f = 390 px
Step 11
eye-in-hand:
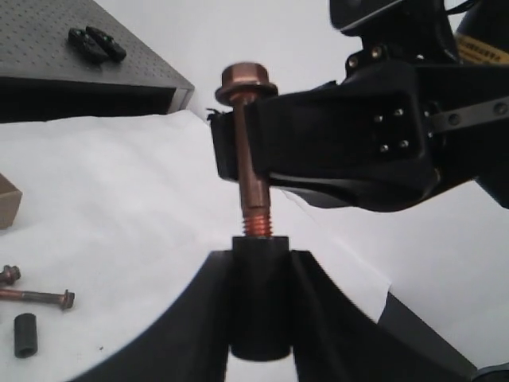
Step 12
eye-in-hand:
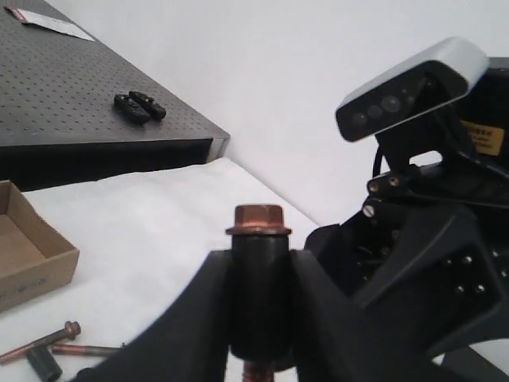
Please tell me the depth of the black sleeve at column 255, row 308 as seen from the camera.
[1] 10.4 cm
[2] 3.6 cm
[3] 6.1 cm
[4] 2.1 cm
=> 1
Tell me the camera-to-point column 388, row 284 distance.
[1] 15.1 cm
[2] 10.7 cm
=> 1
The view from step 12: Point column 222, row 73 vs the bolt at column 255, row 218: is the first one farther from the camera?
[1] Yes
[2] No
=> 1
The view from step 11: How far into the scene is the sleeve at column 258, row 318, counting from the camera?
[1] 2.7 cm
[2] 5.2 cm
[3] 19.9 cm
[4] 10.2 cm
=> 4
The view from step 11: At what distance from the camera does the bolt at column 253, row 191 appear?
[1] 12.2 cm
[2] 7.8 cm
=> 1
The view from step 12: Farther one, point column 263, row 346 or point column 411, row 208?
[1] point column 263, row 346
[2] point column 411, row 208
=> 2
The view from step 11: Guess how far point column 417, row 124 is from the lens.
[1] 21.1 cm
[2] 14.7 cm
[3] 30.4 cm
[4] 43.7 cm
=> 2
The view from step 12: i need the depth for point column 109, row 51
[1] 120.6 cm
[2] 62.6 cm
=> 1
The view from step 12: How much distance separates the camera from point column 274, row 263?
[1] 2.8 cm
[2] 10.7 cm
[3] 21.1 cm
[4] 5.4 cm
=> 2
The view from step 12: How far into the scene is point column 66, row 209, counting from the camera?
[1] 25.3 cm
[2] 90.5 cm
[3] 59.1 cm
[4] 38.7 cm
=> 3
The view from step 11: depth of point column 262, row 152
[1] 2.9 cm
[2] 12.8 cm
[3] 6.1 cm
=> 2
